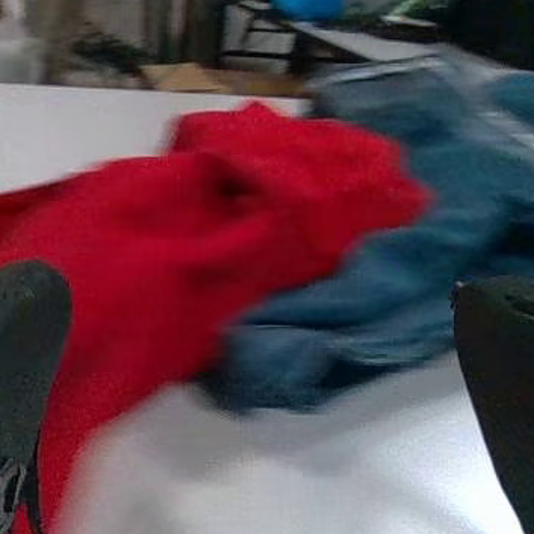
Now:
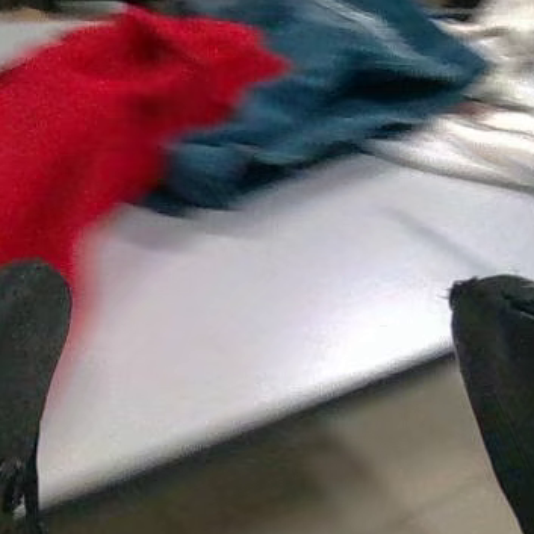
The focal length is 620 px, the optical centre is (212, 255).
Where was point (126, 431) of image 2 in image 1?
out of view
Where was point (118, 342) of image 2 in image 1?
out of view
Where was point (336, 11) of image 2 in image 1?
[505, 131]
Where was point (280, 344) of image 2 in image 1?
out of view
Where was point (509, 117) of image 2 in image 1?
out of view
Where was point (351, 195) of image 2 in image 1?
hidden
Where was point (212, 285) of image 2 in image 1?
out of view
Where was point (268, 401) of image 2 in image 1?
out of view
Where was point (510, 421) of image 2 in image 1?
on the gripper
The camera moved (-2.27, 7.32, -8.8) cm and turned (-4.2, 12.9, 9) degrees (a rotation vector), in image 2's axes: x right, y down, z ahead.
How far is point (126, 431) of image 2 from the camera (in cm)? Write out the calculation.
Match in image 1: out of view, so can't triangulate
Depth ≈ 21.3 cm
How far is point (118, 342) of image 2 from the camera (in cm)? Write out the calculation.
Match in image 1: out of view, so can't triangulate
Depth ≈ 25.4 cm
